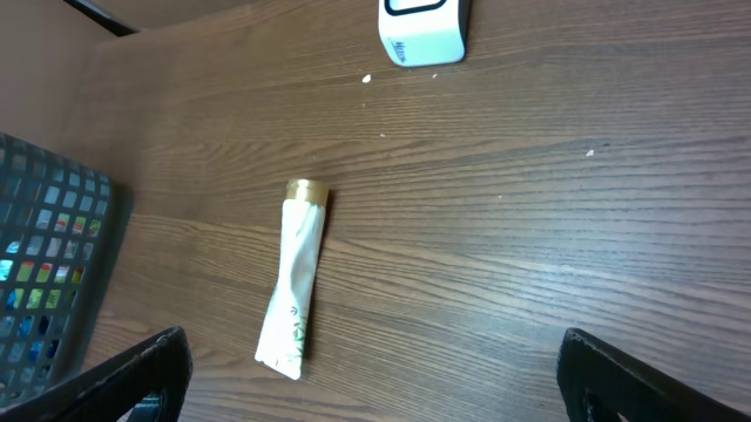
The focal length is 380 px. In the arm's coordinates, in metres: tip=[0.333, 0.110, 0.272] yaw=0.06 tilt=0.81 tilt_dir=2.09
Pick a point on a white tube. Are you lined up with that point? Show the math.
White tube: at (303, 209)
Where the gripper would land if lowered vertically: (505, 325)
Offset right in the picture ≈ -0.198 m
Offset up in the picture ≈ 0.121 m
Picture right, in the arm's axes = (cos(yaw), sin(yaw)) = (cos(0.06), sin(0.06)) = (0.998, 0.060)
Picture up, in the arm's axes = (-sin(yaw), cos(yaw)) = (-0.060, 0.998)
Move = offset right · picture right + offset up · picture up = -0.198 · (0.998, 0.060) + 0.121 · (-0.060, 0.998) = (-0.205, 0.109) m
Target = tip + move = (0.333, 0.110) + (-0.205, 0.109) = (0.128, 0.219) m
Distance to move = √((-0.205)² + 0.109²) = 0.232 m
Lined up (within 0.02 m)? 0.232 ≥ 0.02, so no
